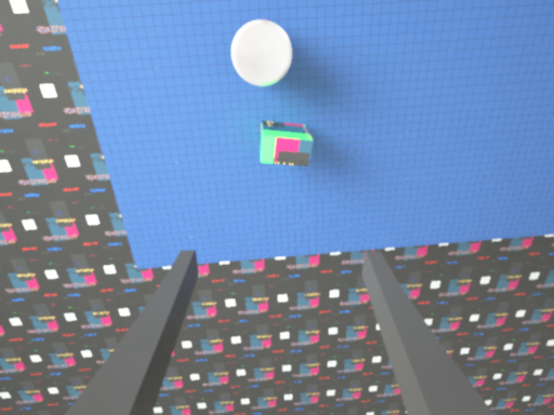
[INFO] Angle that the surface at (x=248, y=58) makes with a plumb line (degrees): 90°
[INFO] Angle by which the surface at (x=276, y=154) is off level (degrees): 0°
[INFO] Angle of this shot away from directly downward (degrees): 27°
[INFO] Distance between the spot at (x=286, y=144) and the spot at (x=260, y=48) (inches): 5.1 inches
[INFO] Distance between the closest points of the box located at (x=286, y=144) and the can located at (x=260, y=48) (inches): 2.6 inches
